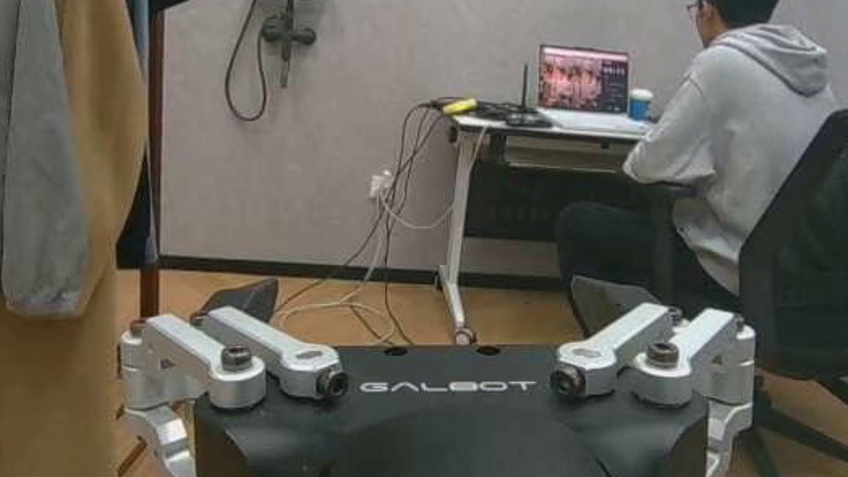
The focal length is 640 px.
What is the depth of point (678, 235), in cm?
152.9
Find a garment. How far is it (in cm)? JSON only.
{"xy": [753, 102], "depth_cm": 138.8}
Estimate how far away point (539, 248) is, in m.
2.508
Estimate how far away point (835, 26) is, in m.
2.067
